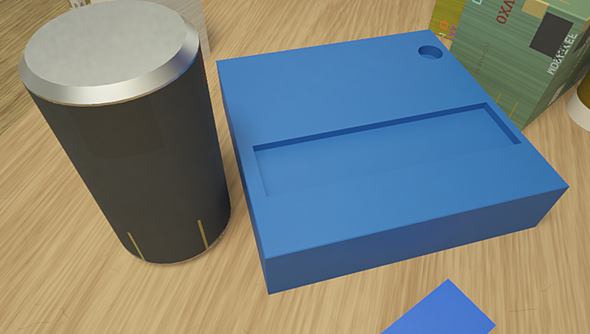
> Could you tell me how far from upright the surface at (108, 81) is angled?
about 88 deg
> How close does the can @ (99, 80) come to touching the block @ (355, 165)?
about 1.0 centimeters
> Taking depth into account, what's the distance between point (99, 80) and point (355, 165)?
about 13.8 centimeters
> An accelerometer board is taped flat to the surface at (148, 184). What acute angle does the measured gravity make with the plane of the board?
about 0 deg
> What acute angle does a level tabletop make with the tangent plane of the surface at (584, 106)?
about 89 deg
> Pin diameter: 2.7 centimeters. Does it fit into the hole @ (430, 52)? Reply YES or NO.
NO
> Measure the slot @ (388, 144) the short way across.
about 3.7 centimeters
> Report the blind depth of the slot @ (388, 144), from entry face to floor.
about 0.5 centimeters
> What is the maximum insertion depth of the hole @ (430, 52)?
about 0.8 centimeters
